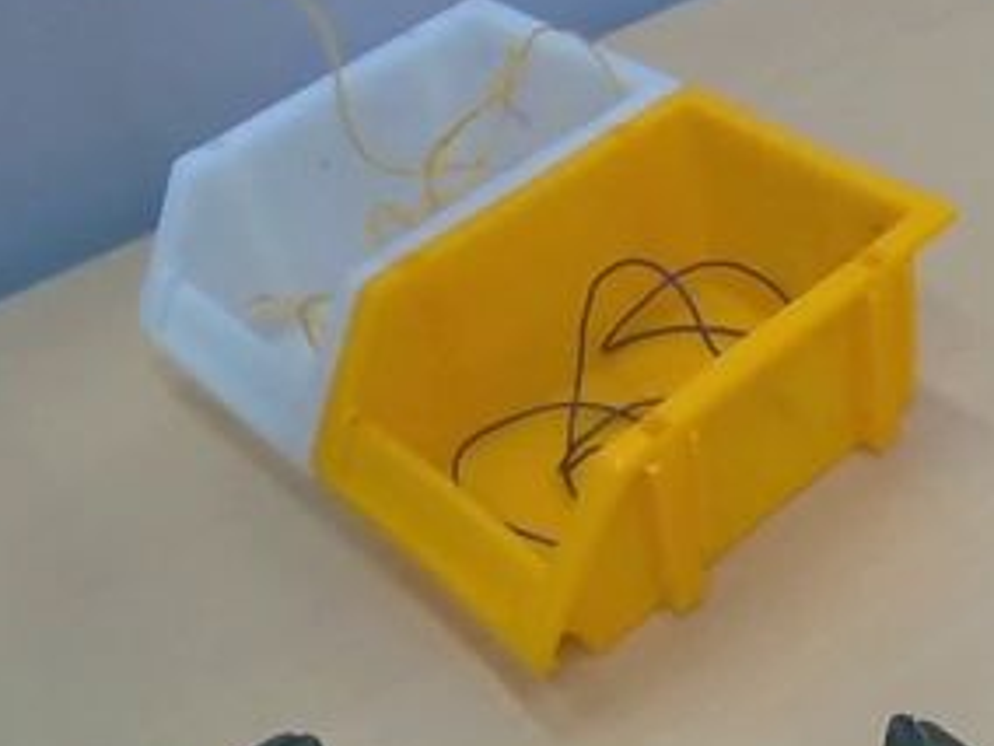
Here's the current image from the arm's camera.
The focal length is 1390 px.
**Question:** If the robot picked up the yellow plastic bin seen at column 649, row 344, which horizontal direction would it need to carry it to reach the white plastic bin seen at column 281, row 222?
a: right
b: left
**Answer:** b

**Question:** Is the yellow plastic bin seen at column 649, row 344 too wide for a 9 inches grip?
a: Yes
b: No
**Answer:** b

**Question:** To put the white plastic bin seen at column 281, row 222 at the yellow plastic bin seen at column 649, row 344, which way in the frame must it move? Select up or down.
a: down
b: up
**Answer:** a

